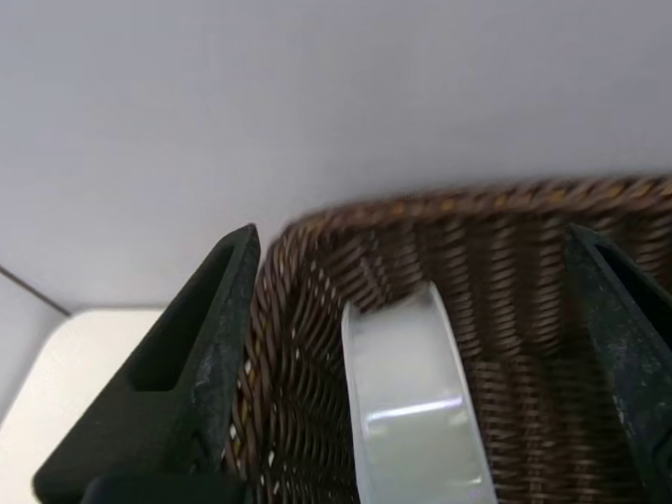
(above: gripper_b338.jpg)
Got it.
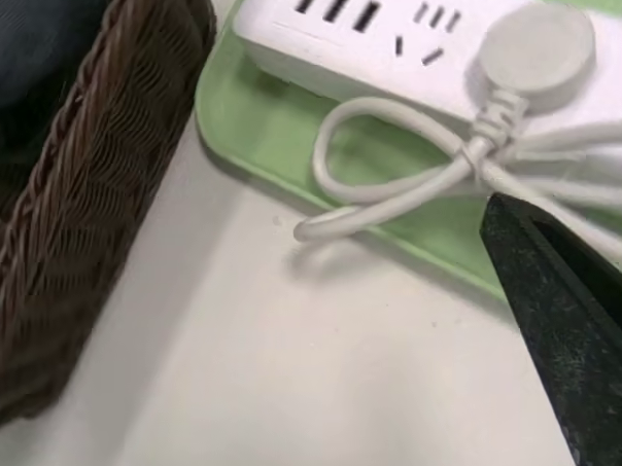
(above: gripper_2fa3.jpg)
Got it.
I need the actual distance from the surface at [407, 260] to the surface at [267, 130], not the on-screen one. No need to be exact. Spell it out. three inches
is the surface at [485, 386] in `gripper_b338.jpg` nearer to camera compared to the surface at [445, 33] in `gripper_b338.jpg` nope
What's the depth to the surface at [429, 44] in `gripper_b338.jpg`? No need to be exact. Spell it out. six inches
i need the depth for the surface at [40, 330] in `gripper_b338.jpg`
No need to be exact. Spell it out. fourteen inches
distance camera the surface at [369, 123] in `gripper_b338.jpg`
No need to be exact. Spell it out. seven inches
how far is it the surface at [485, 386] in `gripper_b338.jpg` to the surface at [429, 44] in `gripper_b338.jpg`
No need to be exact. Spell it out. seven inches
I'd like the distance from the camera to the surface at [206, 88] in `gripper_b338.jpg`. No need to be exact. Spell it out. seven inches
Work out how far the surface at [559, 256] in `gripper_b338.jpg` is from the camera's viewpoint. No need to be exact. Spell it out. eight inches
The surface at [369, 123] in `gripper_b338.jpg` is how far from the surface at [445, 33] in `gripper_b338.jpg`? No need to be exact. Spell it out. two inches
